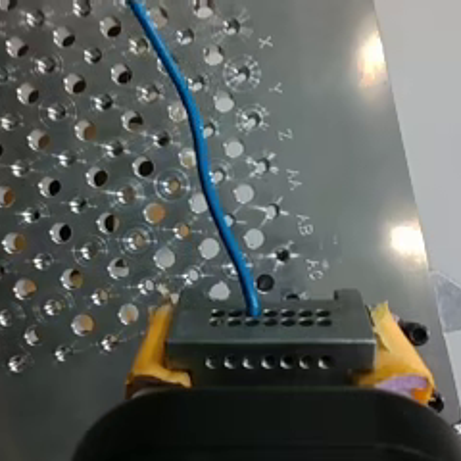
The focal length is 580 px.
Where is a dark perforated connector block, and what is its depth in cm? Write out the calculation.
Location: (304, 344)
Endpoints: (168, 338), (373, 338)
Size in pixels = 373 − 168 = 205 px
Physical size ≈ 3.9 cm
Distance = focal length × physical size ÷ size in pixels = 580 × 3.9 ÷ 205 = 11.0 cm
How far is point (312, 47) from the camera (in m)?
0.250
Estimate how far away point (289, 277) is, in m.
0.251
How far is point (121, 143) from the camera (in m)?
0.247
